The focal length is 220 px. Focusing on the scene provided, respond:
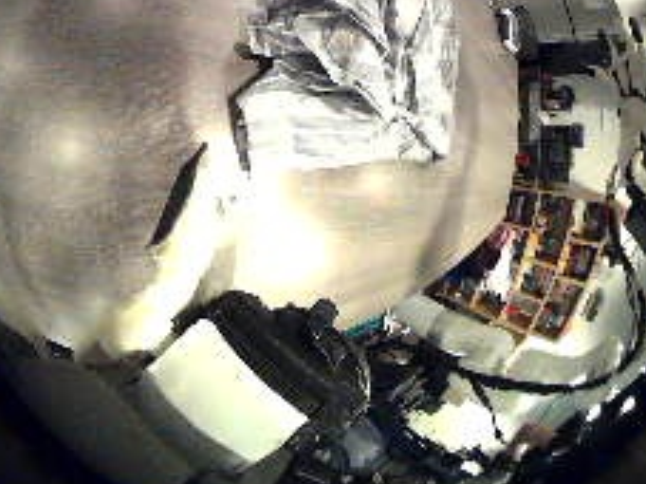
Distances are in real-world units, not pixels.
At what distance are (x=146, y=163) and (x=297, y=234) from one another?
0.552ft

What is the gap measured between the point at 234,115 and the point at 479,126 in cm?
54.1

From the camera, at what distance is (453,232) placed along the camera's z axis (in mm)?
467

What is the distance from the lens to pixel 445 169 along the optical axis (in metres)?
0.359

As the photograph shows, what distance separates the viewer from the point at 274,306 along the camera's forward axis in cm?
27.9

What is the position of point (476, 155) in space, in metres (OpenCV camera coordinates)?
(0.376, -0.178, 0.420)

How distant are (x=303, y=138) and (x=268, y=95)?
4.4cm

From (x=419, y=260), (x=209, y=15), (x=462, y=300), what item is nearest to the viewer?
(x=209, y=15)

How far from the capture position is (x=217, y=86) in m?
0.141

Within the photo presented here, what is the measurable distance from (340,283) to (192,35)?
339mm

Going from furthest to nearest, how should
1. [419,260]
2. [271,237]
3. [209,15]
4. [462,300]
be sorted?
[462,300]
[419,260]
[271,237]
[209,15]

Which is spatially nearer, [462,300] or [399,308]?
[399,308]

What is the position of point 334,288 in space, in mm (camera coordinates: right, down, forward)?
(16, 67, 319)

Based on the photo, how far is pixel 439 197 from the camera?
1.248ft

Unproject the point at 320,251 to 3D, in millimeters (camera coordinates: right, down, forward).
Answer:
(-4, 13, 278)

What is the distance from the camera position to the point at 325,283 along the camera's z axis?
30.6cm

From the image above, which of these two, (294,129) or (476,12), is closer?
(294,129)

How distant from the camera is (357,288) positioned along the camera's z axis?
1.136 feet

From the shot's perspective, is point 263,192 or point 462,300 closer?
point 263,192

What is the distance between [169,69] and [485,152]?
663mm

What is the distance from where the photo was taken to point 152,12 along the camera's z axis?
3.03 inches

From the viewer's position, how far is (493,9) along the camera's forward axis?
0.298m

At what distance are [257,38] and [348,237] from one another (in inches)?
9.78
